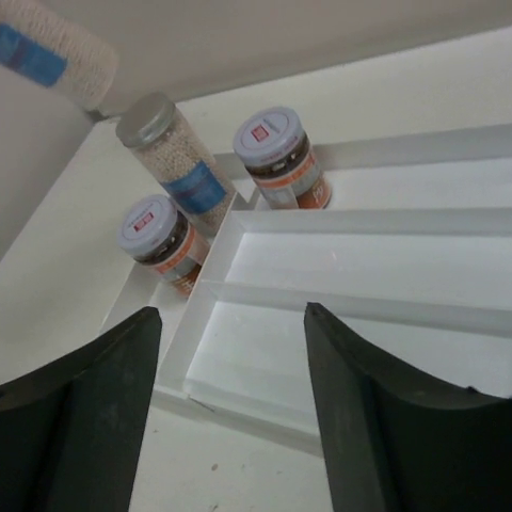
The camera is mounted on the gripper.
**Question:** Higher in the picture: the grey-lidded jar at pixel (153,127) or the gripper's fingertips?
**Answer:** the grey-lidded jar at pixel (153,127)

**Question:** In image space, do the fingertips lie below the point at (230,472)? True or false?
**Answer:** false

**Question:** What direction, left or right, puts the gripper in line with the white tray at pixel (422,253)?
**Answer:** right

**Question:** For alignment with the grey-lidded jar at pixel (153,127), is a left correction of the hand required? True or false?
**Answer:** true

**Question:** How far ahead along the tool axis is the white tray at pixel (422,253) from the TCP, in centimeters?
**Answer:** 13.8

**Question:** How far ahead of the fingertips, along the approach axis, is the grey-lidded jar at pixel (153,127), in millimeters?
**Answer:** 235

